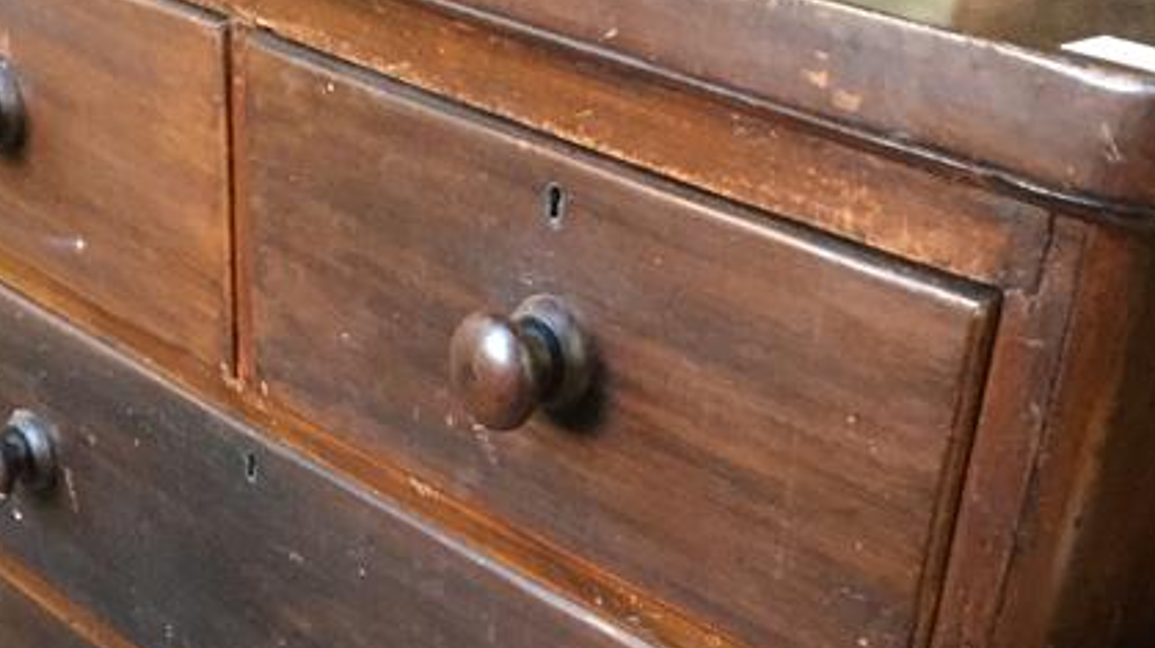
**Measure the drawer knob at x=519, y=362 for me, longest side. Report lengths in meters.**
0.07 meters

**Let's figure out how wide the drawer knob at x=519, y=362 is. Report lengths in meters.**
0.05 meters

